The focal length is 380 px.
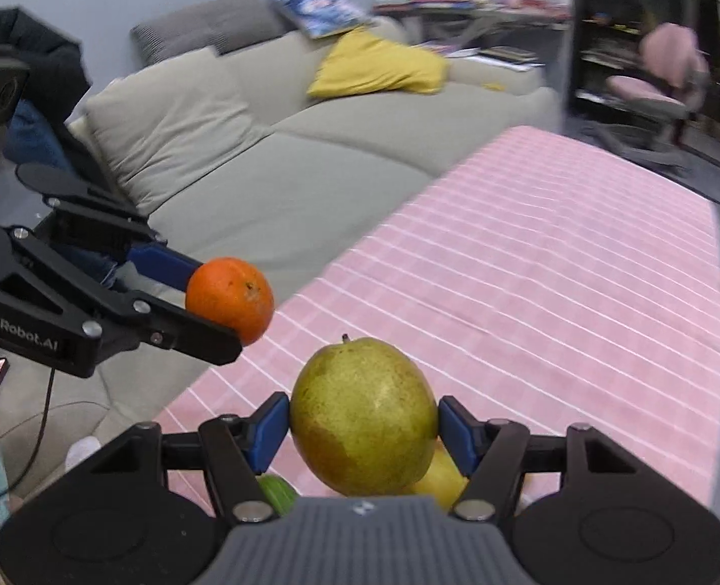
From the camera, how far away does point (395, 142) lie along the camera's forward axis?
854mm

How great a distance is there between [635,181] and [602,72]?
1.96 metres

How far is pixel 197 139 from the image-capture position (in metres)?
0.83

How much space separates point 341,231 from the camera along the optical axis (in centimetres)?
63.2

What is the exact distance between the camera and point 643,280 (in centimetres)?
45.8

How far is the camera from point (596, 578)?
0.03 meters

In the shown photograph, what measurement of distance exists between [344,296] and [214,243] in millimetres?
290

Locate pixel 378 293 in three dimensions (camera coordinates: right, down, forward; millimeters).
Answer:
(25, 1, 507)

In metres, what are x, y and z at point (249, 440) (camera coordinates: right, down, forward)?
(-0.032, 0.042, 0.100)

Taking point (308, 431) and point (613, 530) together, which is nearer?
point (613, 530)

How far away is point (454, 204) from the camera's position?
64.1 cm

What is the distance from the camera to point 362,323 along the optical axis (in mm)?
472

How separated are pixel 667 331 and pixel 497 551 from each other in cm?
53.0

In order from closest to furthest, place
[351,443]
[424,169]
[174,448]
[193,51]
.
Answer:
[174,448] → [351,443] → [424,169] → [193,51]

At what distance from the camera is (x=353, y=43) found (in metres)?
1.18

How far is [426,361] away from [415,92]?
102.1 centimetres

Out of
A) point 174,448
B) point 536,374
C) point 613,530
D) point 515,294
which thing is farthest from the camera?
point 515,294

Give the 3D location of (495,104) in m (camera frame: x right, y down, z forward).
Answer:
(0.428, -0.607, 1.047)

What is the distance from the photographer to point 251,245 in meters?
0.62

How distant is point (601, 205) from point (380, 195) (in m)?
0.43

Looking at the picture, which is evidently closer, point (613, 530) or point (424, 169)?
point (613, 530)

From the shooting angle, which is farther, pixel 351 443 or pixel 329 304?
pixel 329 304

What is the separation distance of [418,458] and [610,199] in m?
0.73
